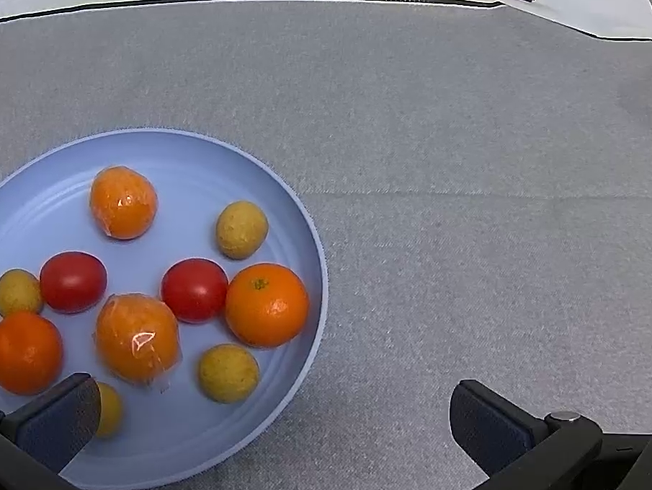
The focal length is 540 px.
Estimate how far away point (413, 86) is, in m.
0.362
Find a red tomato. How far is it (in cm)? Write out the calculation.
Position in the image: (194, 286)
Edge pixels: (161, 284), (225, 296)
Size in pixels = √((225 − 161)² + (296 − 284)²) = 65 px
Physical size ≈ 3.1 cm
Depth = focal length × physical size ÷ size in pixels = 540 × 3.1 ÷ 65 = 25.8 cm
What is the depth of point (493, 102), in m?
0.357
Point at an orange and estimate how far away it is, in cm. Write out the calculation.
Position in the image: (266, 299)
Edge pixels: (225, 304), (308, 304)
Size in pixels = 308 − 225 = 83 px
Physical size ≈ 3.7 cm
Depth = focal length × physical size ÷ size in pixels = 540 × 3.7 ÷ 83 = 24.1 cm
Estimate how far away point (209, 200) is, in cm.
29.8
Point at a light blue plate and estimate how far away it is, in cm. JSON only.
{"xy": [174, 433], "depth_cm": 23.0}
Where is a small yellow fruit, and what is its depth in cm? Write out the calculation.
Position in the image: (227, 368)
Edge pixels: (197, 373), (258, 373)
Size in pixels = 258 − 197 = 61 px
Physical size ≈ 2.7 cm
Depth = focal length × physical size ÷ size in pixels = 540 × 2.7 ÷ 61 = 23.9 cm
